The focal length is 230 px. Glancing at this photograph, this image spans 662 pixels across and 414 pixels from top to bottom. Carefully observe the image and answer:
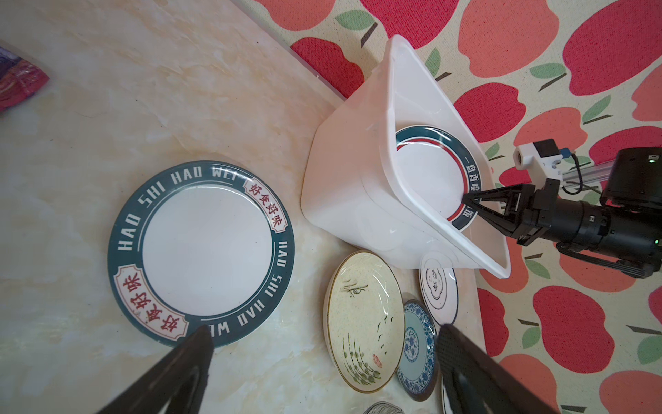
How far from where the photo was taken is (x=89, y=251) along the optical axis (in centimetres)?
19.3

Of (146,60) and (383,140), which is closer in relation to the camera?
(383,140)

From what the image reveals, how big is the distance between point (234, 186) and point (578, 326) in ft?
2.84

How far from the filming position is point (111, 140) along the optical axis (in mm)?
221

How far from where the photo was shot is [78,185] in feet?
0.65

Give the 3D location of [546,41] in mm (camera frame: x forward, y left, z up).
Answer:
(415, -395, 272)

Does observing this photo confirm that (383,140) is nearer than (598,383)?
Yes

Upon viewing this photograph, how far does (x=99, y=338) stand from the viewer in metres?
0.18

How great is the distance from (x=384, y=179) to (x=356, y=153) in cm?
5.5

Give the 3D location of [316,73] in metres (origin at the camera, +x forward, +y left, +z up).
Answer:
(0.486, 0.022, 0.254)

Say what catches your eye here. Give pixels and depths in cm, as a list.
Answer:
- lettered plate [205,247]: 24.7 cm

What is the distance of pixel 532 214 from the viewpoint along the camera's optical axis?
0.885ft

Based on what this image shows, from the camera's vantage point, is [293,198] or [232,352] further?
[293,198]

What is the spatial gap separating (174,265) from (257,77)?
277 mm

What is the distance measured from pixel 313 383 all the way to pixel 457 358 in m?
0.27

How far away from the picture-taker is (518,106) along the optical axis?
0.53 meters

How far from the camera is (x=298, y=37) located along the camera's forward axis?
1.452 feet

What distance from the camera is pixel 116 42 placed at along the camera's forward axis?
245mm
